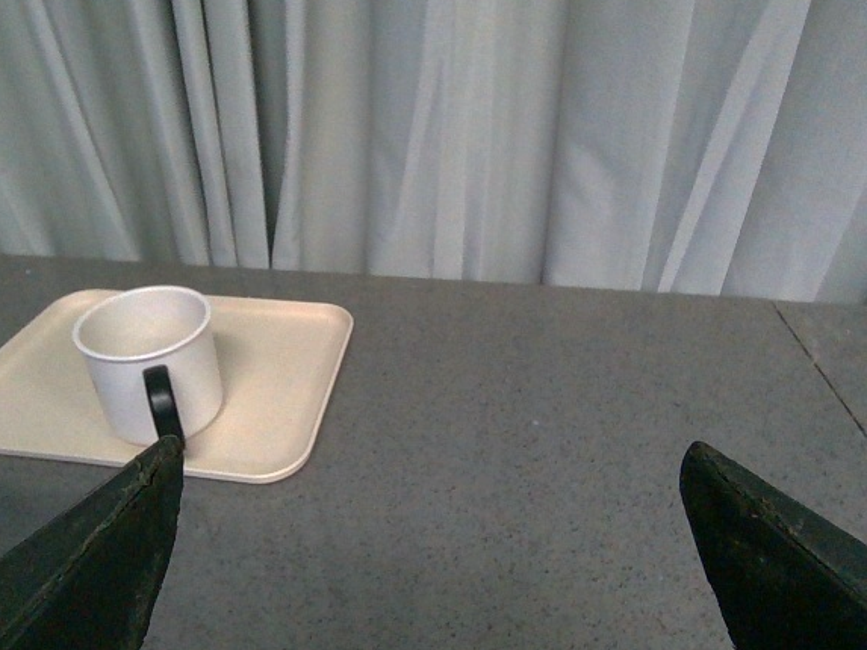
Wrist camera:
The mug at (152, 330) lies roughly 42 cm from the fingertips.
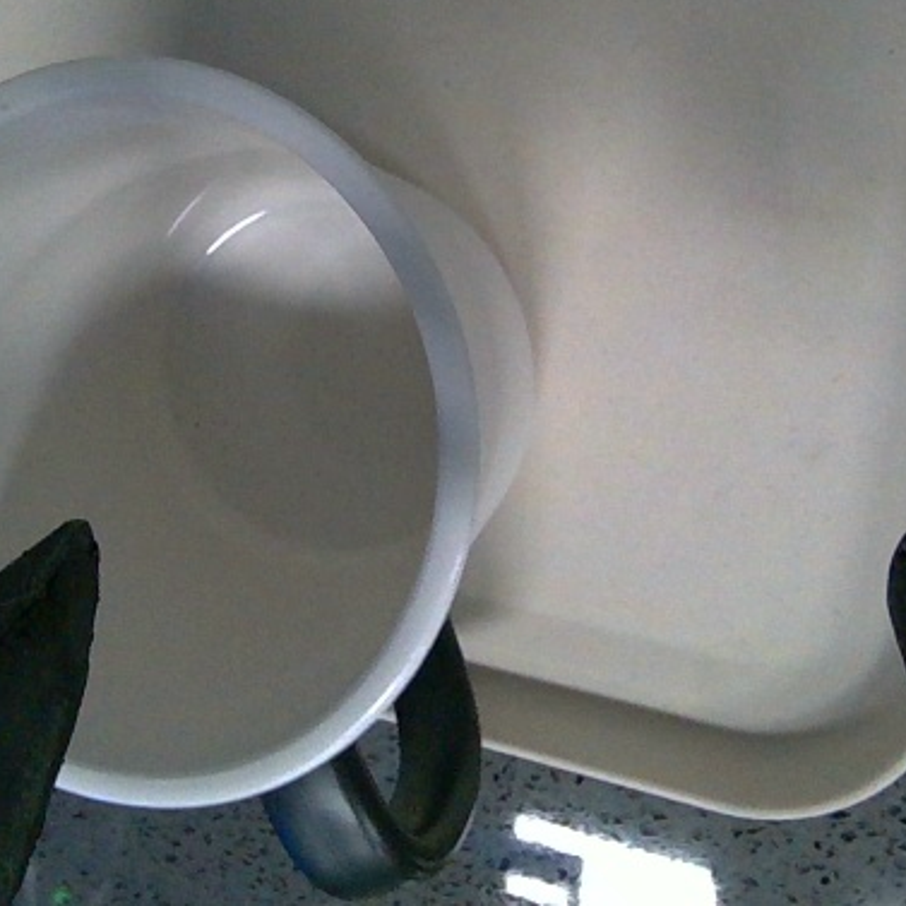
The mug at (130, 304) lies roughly 12 cm from the fingertips.
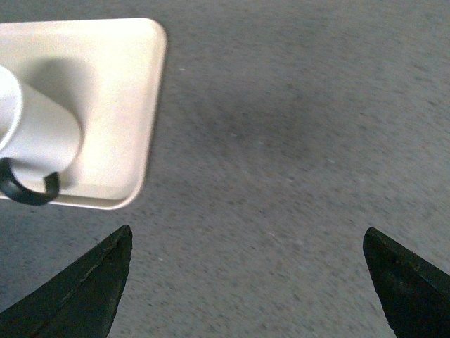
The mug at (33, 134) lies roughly 23 cm from the fingertips.
